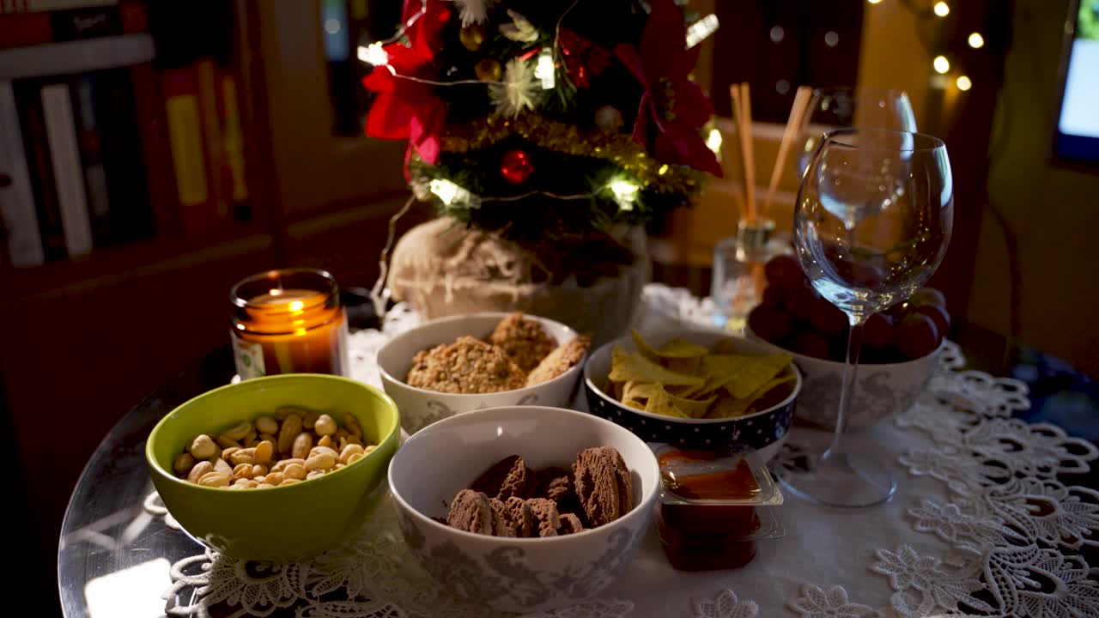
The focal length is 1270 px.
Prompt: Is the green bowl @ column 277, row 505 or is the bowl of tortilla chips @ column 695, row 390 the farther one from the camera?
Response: The bowl of tortilla chips

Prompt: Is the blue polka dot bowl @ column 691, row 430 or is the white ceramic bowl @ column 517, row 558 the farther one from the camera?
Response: The blue polka dot bowl

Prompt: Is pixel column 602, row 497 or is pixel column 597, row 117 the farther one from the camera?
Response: Pixel column 597, row 117

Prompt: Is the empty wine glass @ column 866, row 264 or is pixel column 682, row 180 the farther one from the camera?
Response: Pixel column 682, row 180

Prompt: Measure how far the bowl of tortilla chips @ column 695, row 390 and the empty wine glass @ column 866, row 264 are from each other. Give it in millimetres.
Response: 128 millimeters

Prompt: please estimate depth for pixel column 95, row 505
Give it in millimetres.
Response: 776 millimeters

